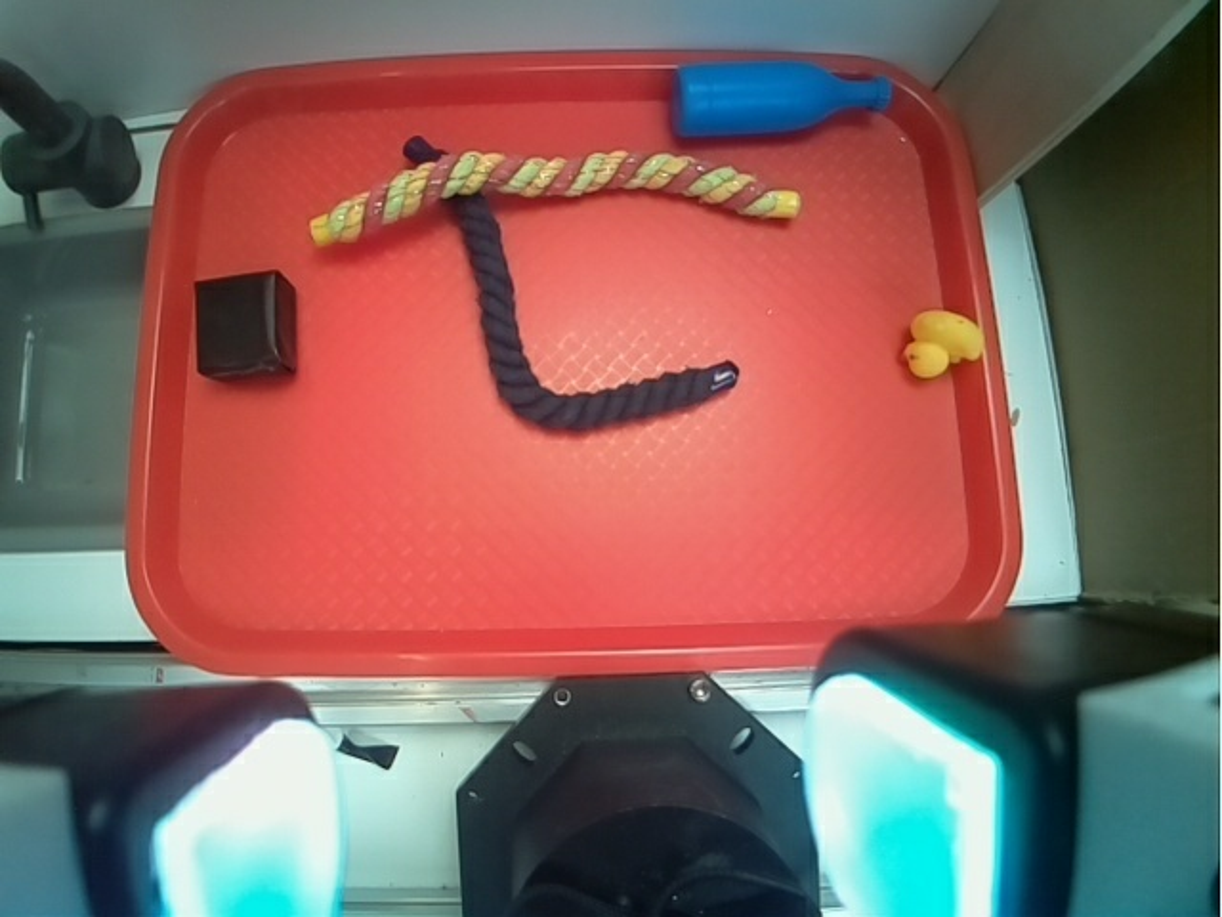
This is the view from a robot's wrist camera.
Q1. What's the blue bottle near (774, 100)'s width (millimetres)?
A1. 34 millimetres

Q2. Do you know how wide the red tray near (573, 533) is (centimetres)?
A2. 40.8 centimetres

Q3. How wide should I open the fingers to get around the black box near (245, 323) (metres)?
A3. 0.043 metres

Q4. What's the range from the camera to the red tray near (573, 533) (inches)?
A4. 11.5 inches

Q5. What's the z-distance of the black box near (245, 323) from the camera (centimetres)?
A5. 27.9 centimetres

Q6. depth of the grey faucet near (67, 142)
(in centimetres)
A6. 27.7 centimetres

